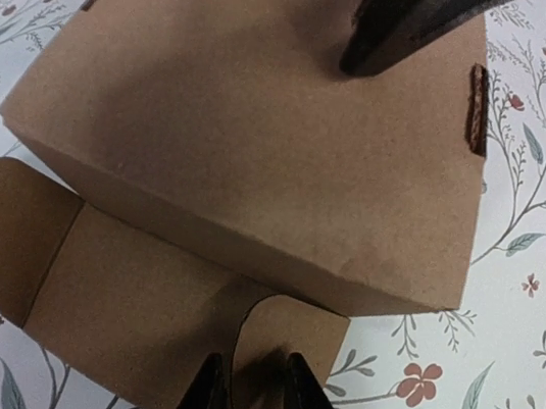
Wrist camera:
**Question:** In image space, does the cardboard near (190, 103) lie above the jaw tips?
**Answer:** yes

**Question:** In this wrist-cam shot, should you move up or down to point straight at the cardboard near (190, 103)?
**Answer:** up

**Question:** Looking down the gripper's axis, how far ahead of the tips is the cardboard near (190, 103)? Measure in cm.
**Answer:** approx. 0.8 centimeters

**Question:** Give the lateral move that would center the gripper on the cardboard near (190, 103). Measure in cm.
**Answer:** left 1.3 centimeters

